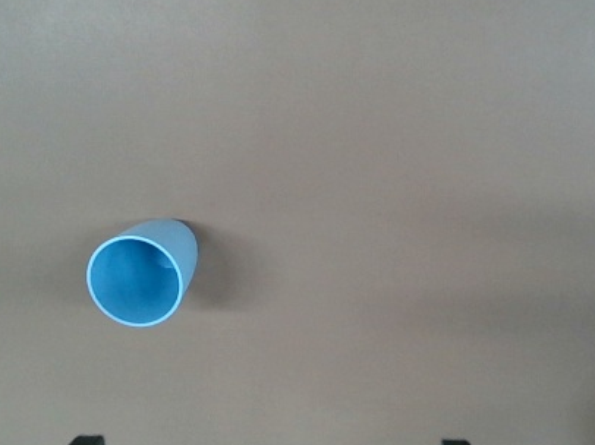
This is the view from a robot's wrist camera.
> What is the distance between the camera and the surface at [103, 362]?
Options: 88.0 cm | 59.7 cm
59.7 cm
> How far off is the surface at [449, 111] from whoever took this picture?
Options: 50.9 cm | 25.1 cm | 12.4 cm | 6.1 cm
50.9 cm
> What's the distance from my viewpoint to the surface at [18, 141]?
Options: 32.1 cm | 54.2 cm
54.2 cm
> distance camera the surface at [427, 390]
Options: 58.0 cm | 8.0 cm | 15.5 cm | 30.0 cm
58.0 cm
